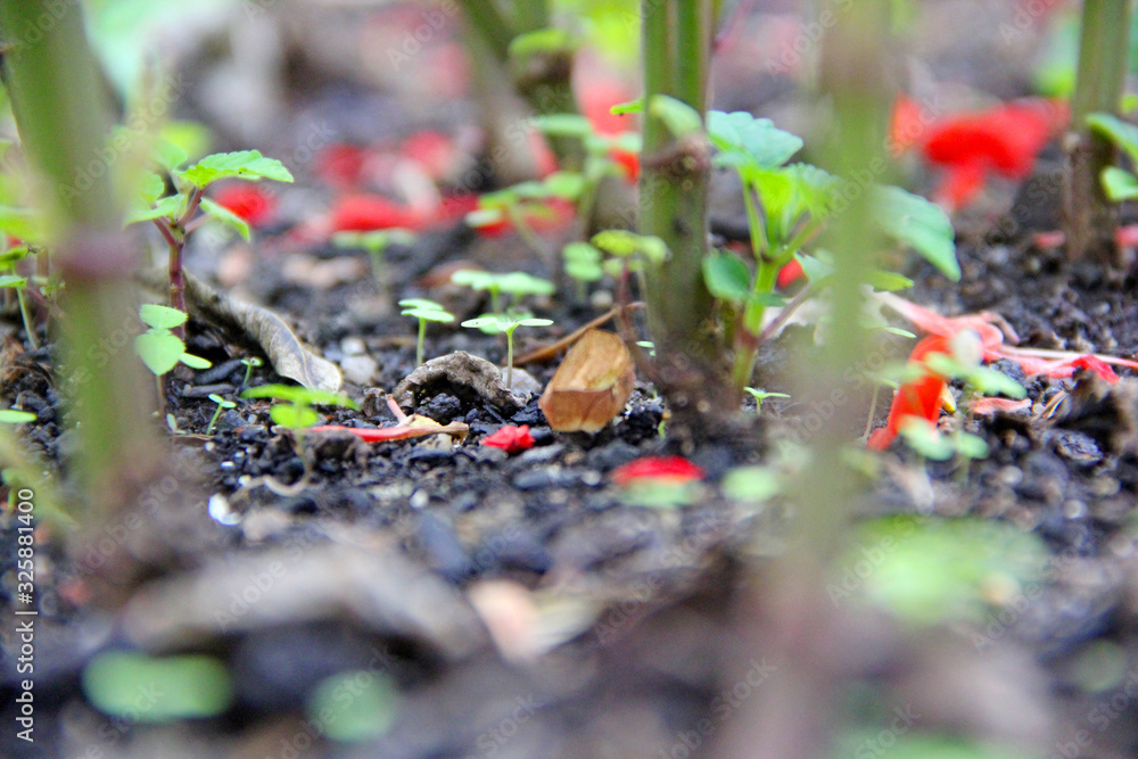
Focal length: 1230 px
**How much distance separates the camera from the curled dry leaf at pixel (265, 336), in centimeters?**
It's roughly 23.4 centimeters from the lens.

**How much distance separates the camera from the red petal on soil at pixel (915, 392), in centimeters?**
It's roughly 19.0 centimeters from the lens.

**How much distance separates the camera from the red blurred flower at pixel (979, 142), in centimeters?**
It's roughly 34.5 centimeters from the lens.

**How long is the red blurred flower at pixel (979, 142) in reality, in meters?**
Looks like 0.049 meters.

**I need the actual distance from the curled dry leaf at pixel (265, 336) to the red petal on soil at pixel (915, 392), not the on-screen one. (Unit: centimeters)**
Around 12.0 centimeters, point to point.

